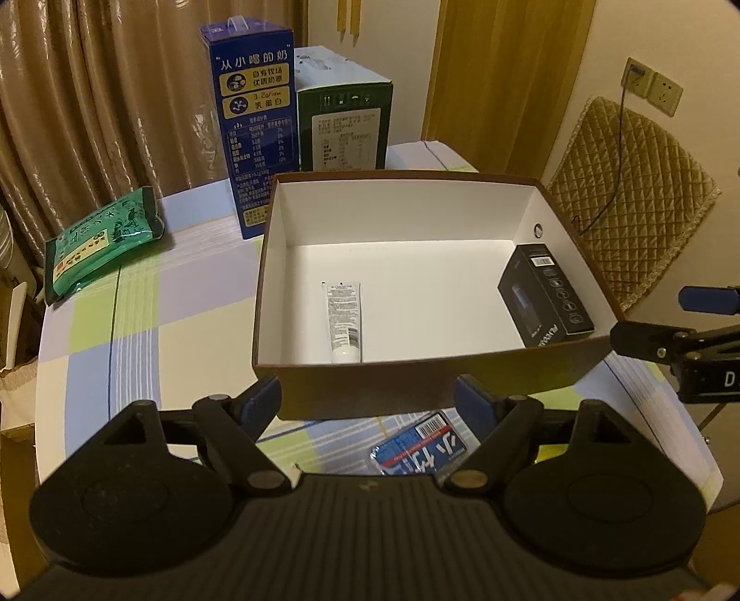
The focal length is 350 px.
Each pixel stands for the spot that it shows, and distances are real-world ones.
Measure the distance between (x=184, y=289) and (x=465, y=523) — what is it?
0.440m

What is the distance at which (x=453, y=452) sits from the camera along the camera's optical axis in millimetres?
280

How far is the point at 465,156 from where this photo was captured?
76.1cm

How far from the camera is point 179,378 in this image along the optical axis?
0.330 metres

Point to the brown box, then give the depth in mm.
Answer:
(417, 385), 268 mm

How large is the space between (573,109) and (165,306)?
1.065 metres

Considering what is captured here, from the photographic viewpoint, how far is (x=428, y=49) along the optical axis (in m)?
0.534

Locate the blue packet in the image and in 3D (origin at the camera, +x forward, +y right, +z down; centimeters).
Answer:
(417, 448), at (28.1, 4.2, 12.9)

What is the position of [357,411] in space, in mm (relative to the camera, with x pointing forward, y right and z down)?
(307, -11, 102)

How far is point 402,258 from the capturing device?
1.490 ft

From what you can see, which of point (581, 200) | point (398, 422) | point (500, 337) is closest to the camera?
point (398, 422)

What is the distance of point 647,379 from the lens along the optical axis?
353 mm

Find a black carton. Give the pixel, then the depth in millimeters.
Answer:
[545,297], 333 millimeters

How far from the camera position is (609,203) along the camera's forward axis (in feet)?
2.356

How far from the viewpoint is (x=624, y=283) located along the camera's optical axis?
0.722 metres

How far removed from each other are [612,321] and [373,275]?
28.7cm

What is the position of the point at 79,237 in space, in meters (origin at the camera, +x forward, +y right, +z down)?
(0.385, -0.445, -0.094)

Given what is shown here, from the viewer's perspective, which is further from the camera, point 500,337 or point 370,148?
point 370,148

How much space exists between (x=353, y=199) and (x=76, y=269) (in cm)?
40.9
